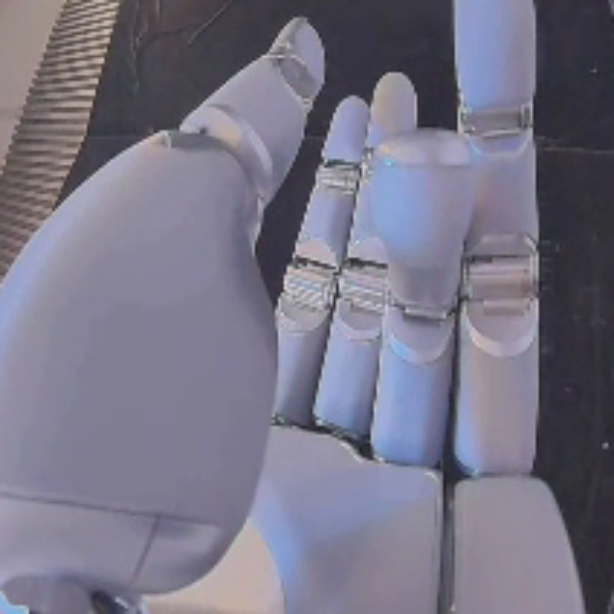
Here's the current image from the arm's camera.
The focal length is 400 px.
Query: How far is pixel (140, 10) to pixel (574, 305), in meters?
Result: 1.300 meters
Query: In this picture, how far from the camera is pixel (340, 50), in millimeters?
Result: 770 millimeters
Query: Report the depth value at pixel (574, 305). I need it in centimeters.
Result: 65.5 centimeters
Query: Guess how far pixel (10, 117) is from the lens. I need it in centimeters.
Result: 124.1 centimeters
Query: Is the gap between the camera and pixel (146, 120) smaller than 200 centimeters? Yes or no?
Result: yes
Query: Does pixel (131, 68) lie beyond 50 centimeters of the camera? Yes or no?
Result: yes
